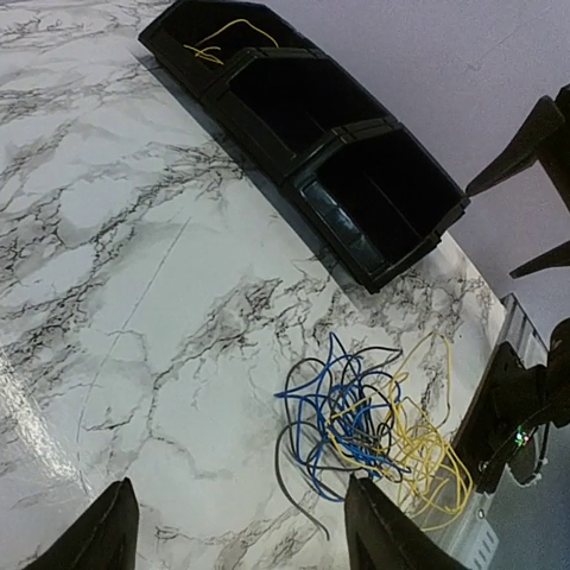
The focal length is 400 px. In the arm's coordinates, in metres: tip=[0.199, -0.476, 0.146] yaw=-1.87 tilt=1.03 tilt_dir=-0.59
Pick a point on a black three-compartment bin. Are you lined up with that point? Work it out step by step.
Black three-compartment bin: at (366, 184)
Spot straight below the gripper: (139, 501)
Gap right in the picture ~ 0.223 m
Gap up in the picture ~ 0.329 m
Picture right, in the arm's axes = (cos(yaw), sin(yaw)) = (cos(-1.87), sin(-1.87)) = (-0.295, -0.956)
Picture up, in the arm's axes = (-sin(yaw), cos(yaw)) = (0.956, -0.295)
Move = gap right * picture right + gap up * picture up = 0.223 * (-0.295, -0.956) + 0.329 * (0.956, -0.295) = (0.249, -0.310) m
New position = tip + move = (0.199, -0.476) + (0.249, -0.310) = (0.448, -0.786) m
Distance to move = sqrt(0.249**2 + (-0.310)**2) = 0.398 m
Lined up (within 0.02 m)? 0.398 >= 0.02, so no
